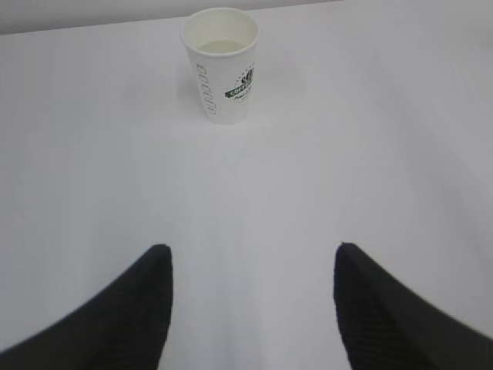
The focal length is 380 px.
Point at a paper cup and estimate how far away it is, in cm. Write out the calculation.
Pixel: (221, 65)
Opposite edges: (195, 74), (254, 54)
Span in pixels = sqrt((254 - 195)**2 + (74 - 54)**2) = 62 px
Physical span ~ 7.1 cm
Depth = focal length * physical span / span in pixels = 380 * 7.1 / 62 = 43.5 cm
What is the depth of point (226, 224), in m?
0.40
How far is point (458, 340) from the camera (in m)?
0.07
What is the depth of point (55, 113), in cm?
50.5
